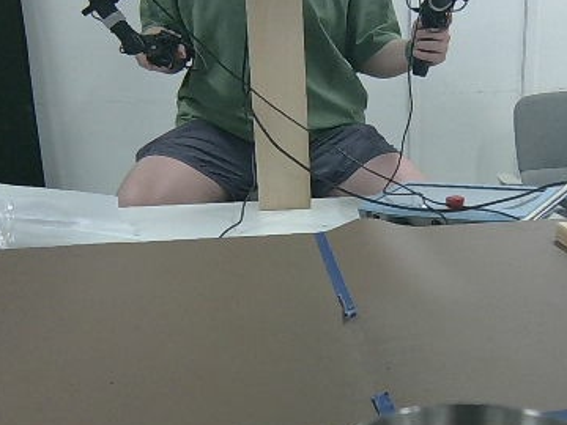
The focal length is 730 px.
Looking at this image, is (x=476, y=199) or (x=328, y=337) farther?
(x=476, y=199)

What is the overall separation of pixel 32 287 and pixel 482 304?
351mm

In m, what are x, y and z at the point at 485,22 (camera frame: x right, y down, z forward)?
(0.712, -0.669, 2.579)

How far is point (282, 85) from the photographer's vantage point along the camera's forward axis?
1.298 meters

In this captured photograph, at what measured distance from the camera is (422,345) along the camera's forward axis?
17.23 inches

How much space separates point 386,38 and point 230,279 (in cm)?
120.4

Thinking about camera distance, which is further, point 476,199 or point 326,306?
point 476,199

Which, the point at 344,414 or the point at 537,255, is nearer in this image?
the point at 344,414

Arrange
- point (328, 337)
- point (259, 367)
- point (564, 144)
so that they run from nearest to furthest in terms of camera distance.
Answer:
point (259, 367), point (328, 337), point (564, 144)

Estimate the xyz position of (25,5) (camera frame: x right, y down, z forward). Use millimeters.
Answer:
(-794, -640, 2457)

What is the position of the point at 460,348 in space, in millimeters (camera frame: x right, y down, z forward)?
(107, 82, 431)

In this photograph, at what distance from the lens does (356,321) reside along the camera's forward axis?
483 mm

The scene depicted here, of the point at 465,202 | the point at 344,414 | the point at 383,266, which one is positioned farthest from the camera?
the point at 465,202

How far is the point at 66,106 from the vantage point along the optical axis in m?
2.530

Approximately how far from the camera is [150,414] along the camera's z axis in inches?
14.82

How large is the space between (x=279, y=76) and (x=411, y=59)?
1.146 feet

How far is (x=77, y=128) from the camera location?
2.546 m

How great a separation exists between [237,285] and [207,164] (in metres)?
0.989

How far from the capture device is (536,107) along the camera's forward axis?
231.1cm

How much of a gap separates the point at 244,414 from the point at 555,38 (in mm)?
2553

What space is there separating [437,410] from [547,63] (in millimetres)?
2722

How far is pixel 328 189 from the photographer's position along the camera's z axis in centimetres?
157.4

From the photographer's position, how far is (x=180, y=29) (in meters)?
1.656
